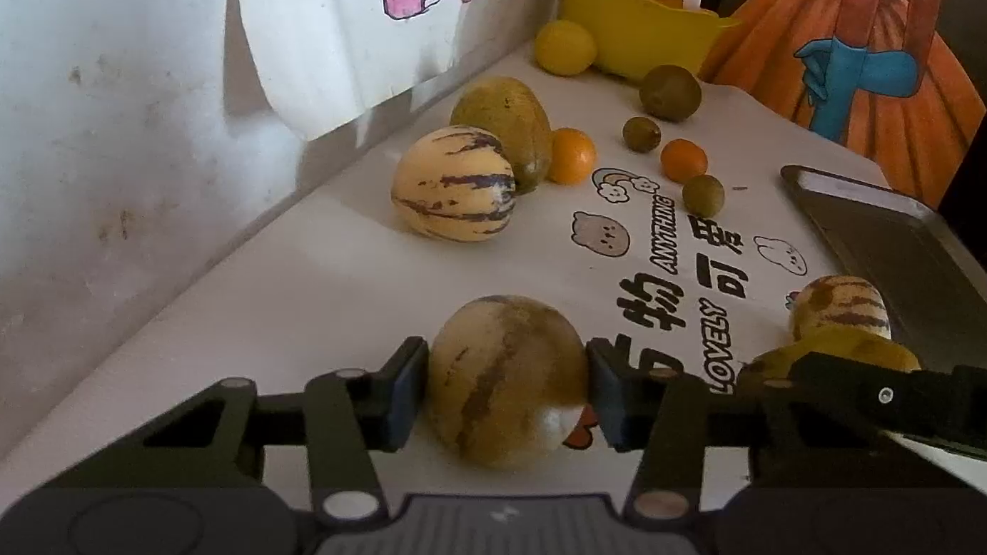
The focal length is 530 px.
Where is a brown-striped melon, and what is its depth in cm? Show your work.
Pixel: (507, 392)
Opposite edges: (428, 383), (586, 383)
Span in the image = 586 - 428 = 158 px
True span: about 4.1 cm
Distance from the camera = focal length * true span / span in the image = 530 * 4.1 / 158 = 13.8 cm
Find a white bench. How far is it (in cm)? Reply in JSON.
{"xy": [302, 299], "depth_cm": 17.9}
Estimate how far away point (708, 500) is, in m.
0.15
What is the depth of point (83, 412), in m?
0.11
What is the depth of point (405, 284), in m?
0.20
